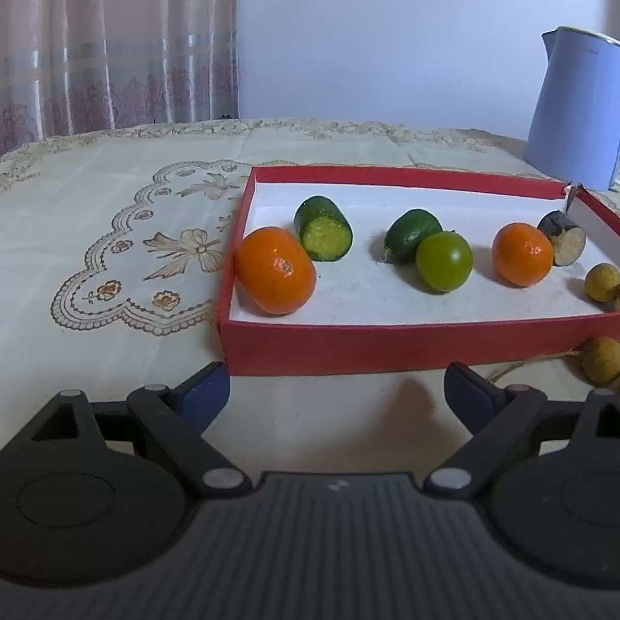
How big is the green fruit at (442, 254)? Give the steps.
Actual size ~ 3.4 cm
Endpoints: (432, 234), (458, 287)
Size in the image = sqrt((458 - 432)**2 + (287 - 234)**2) = 59 px
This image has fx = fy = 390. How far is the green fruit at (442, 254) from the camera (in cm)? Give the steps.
Depth = focal length * actual size / size in the image = 390 * 3.4 / 59 = 22.5 cm
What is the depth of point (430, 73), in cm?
100.8
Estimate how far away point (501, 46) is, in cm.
89.0
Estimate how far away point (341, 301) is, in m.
0.218
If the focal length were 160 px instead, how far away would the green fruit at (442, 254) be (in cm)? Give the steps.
Depth = focal length * actual size / size in the image = 160 * 3.4 / 59 = 9.2 cm
